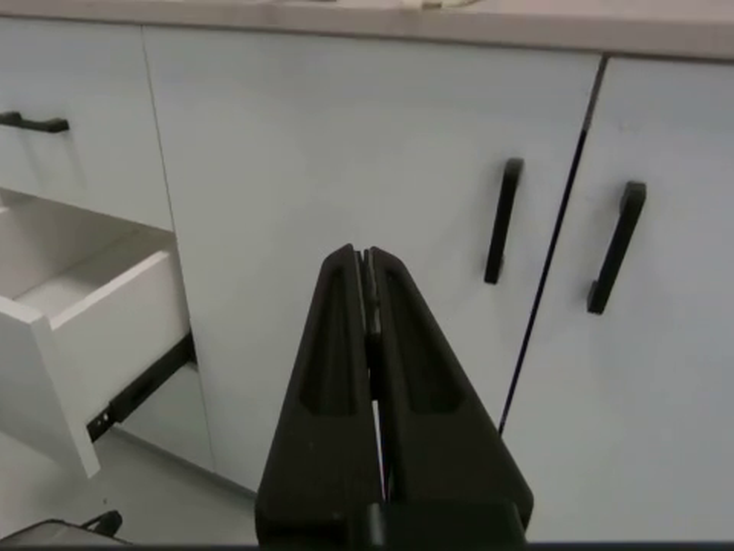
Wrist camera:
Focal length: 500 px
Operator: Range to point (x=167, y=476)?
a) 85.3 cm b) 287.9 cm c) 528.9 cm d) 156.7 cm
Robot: a) 85.3 cm
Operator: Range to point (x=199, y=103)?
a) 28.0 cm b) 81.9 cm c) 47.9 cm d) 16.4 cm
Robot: c) 47.9 cm
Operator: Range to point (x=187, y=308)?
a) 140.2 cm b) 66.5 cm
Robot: b) 66.5 cm
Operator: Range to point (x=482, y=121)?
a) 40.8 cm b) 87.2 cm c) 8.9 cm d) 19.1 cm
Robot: a) 40.8 cm
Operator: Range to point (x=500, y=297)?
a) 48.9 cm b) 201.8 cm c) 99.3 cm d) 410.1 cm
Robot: a) 48.9 cm
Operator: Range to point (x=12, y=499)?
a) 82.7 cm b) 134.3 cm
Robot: a) 82.7 cm
